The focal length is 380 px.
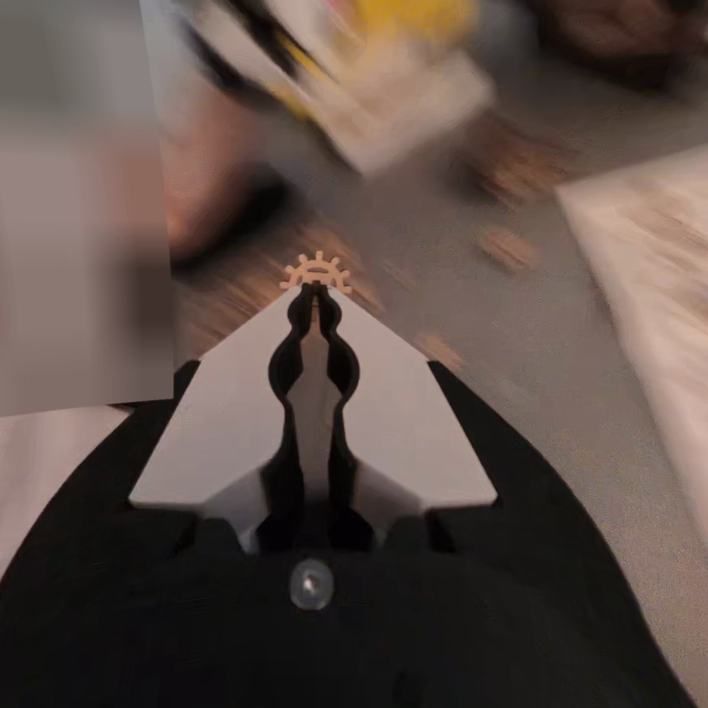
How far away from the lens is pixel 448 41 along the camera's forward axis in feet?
1.623

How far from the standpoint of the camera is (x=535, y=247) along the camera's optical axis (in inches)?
12.42

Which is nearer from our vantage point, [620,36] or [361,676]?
[361,676]

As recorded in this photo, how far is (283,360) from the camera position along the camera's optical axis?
0.099 meters

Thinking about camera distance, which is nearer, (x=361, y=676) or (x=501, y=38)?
(x=361, y=676)

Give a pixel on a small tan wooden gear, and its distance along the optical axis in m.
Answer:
(317, 273), 0.149 m

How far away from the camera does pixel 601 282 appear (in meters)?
0.287

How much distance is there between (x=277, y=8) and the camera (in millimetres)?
161

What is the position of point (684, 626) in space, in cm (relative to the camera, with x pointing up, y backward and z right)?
(-12.6, -21.1, 15.3)

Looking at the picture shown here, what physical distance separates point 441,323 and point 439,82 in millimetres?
346

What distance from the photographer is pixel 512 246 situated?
1.048 feet

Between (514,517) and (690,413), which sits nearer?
(514,517)

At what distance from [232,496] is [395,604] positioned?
0.031m

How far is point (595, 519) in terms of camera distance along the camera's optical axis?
236 millimetres

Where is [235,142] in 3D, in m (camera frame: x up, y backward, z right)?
(0.236, -0.390, -0.133)

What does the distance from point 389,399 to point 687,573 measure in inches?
8.83

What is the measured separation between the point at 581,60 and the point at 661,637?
0.461 meters

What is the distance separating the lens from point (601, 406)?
0.256 metres
